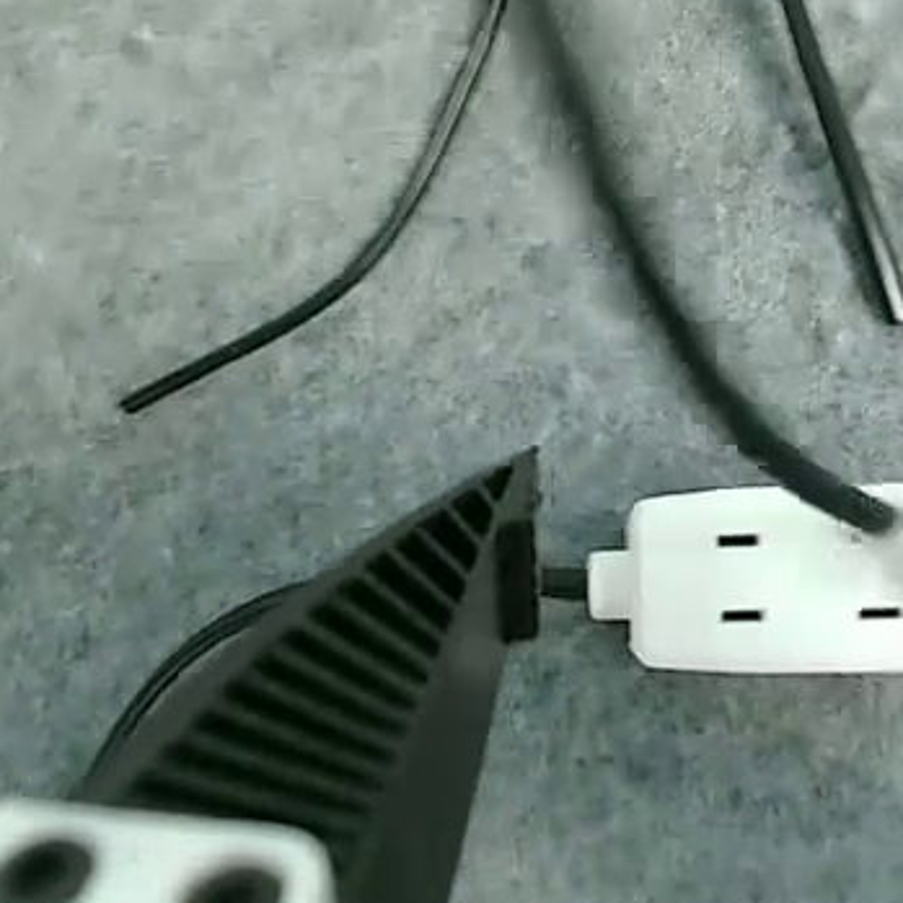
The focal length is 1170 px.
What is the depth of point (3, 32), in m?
0.26
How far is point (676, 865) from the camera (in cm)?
20.0
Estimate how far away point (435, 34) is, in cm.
24.3
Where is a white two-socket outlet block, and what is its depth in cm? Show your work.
Pixel: (733, 580)
Opposite edges: (588, 580), (901, 580)
Size in pixels = 901 - 588 = 313 px
True size ≈ 5.2 cm
Depth = focal length * true size / size in pixels = 1170 * 5.2 / 313 = 19.4 cm
